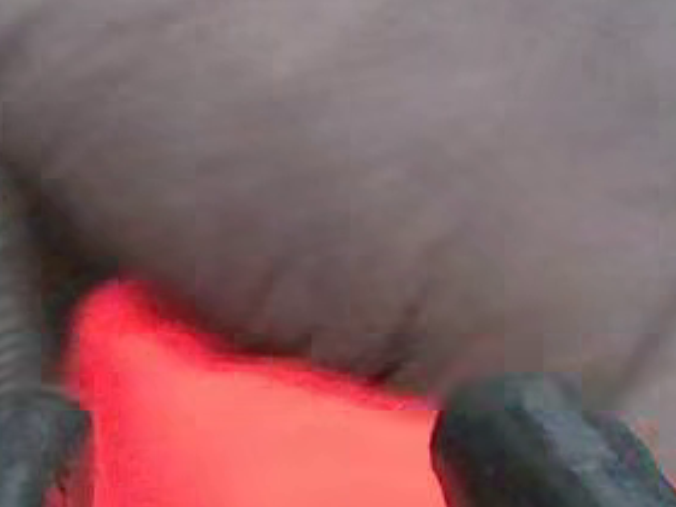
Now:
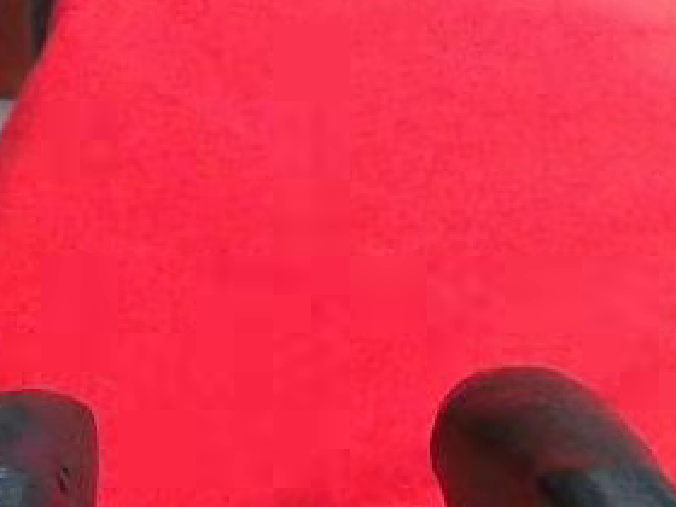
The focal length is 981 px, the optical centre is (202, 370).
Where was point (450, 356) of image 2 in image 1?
out of view
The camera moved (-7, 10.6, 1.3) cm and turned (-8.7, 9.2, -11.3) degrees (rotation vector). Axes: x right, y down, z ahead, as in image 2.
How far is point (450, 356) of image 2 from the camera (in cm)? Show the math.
Match in image 1: out of view, so can't triangulate
Estimated depth ≈ 22.2 cm
